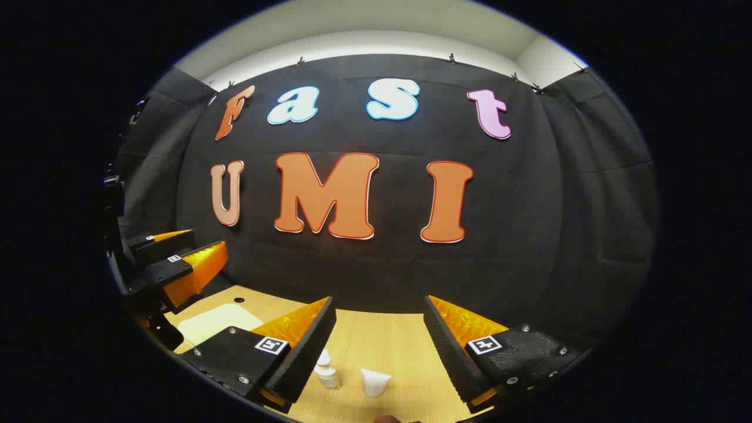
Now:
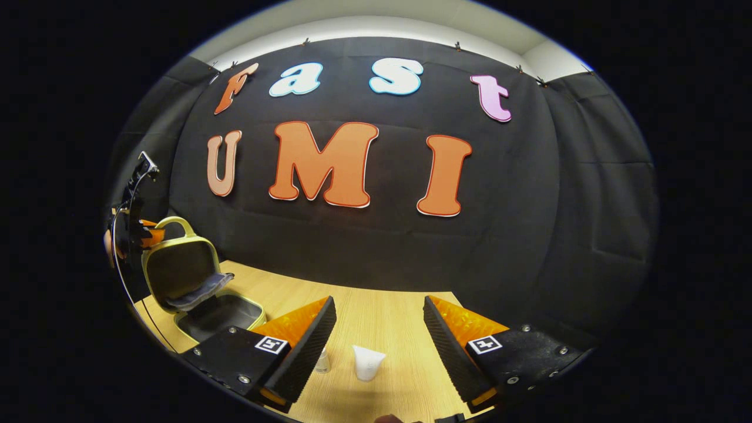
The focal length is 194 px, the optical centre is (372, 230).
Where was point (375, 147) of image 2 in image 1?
[376, 177]
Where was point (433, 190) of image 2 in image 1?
[436, 218]
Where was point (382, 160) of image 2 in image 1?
[383, 191]
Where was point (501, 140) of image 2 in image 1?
[501, 159]
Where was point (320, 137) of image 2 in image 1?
[321, 169]
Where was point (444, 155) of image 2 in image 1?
[445, 182]
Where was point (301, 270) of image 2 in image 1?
[309, 298]
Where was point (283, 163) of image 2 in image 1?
[286, 196]
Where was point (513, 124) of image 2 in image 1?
[512, 141]
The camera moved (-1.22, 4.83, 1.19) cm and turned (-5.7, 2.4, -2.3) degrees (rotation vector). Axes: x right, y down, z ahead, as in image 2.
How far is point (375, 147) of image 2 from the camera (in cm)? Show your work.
Same point in image 1: (376, 177)
Lens distortion: too large to triangulate
Depth by eye ≈ 55.6 cm
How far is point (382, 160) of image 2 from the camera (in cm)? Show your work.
Same point in image 1: (383, 191)
Lens distortion: too large to triangulate
Depth by eye ≈ 56.9 cm
